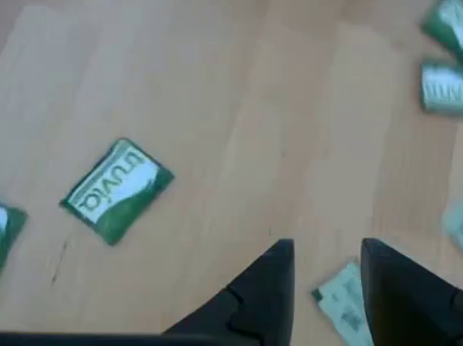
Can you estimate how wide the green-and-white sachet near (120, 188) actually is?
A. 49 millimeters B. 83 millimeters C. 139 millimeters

A. 49 millimeters

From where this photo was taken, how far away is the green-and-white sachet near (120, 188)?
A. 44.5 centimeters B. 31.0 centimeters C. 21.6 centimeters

C. 21.6 centimeters

